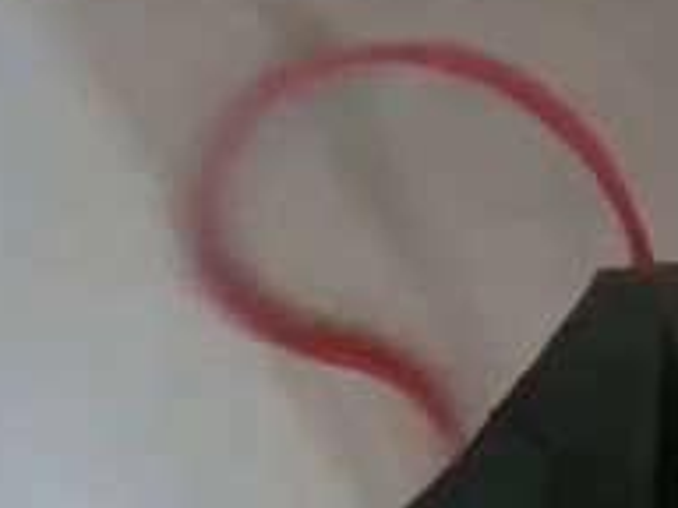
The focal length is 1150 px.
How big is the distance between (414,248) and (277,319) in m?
0.02

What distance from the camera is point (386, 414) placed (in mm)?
132

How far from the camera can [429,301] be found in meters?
0.12

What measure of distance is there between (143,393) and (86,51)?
0.135 ft

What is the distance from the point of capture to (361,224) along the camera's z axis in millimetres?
119

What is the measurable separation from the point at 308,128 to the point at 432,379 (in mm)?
32

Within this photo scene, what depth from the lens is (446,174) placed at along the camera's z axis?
114mm

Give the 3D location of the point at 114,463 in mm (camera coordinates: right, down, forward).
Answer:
(-25, 24, 142)

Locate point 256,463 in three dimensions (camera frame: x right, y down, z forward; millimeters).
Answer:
(-9, 24, 138)

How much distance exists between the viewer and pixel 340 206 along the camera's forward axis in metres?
0.12

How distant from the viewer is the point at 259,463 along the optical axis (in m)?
0.14

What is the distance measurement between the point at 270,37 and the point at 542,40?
2.6 cm

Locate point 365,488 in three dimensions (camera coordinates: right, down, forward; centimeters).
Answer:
(0.4, 2.7, 13.8)

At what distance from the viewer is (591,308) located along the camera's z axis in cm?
8.8

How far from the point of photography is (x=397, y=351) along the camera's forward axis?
0.13 metres

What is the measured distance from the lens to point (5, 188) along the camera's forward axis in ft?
0.41

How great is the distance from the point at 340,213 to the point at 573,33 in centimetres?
3.1

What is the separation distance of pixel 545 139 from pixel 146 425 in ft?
0.19
